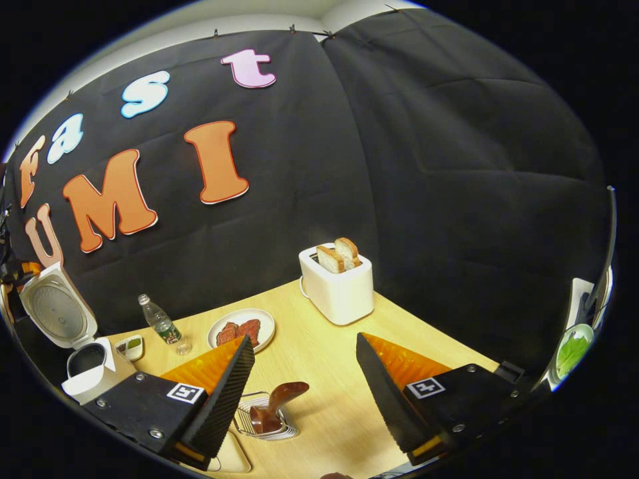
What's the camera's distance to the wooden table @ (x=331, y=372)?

The depth is 0.346 metres.

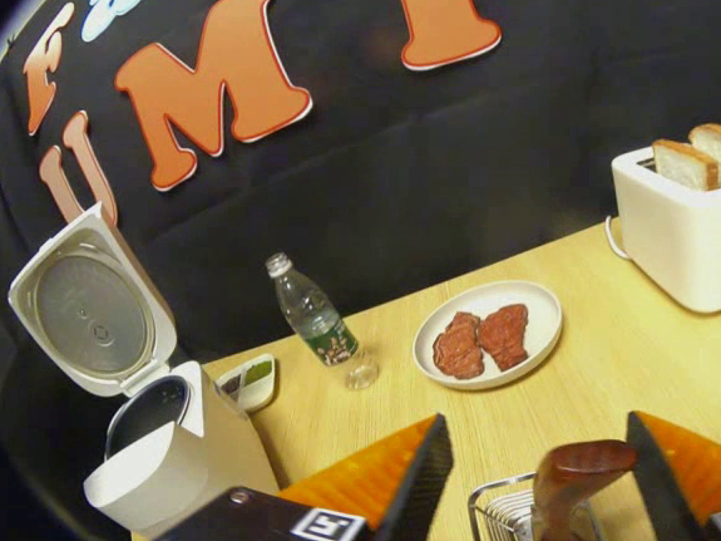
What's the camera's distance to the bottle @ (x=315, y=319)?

The depth is 0.504 metres.

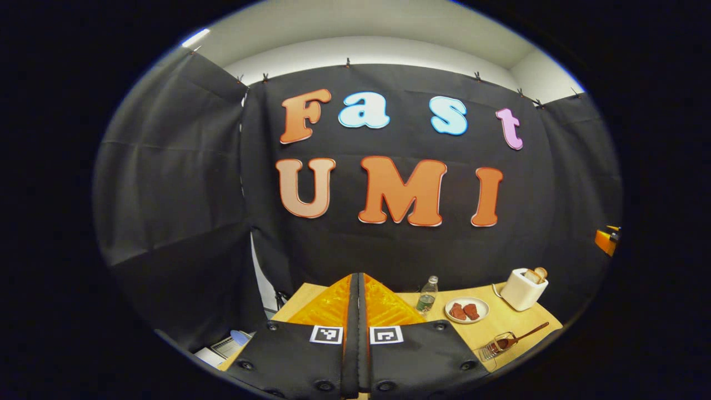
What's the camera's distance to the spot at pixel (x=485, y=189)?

The depth is 0.648 metres.

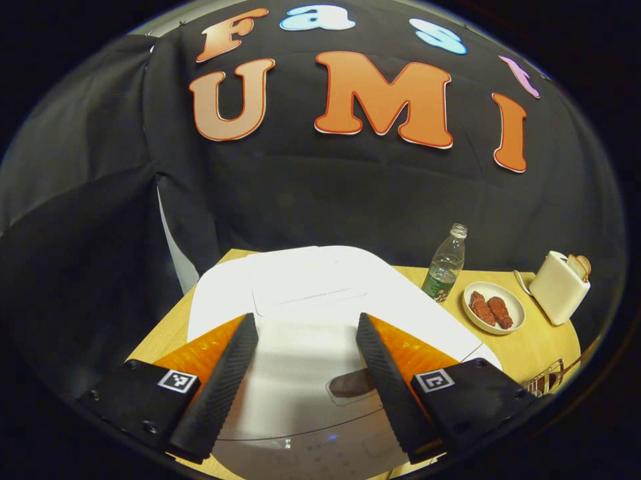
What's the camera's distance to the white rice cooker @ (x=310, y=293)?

The depth is 0.201 metres.

